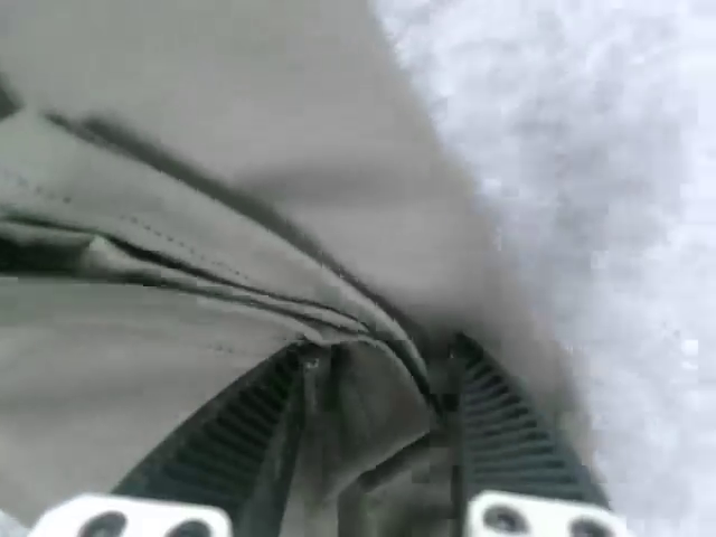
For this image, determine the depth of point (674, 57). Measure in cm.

Somewhere near 12.6 centimeters.

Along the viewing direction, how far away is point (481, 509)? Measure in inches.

The depth is 2.9 inches.

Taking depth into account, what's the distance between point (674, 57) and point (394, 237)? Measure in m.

Close to 0.084 meters.

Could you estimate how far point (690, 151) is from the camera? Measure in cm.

Estimated at 13.7 centimeters.

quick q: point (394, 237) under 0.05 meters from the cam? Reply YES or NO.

NO.

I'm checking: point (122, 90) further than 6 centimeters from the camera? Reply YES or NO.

YES.

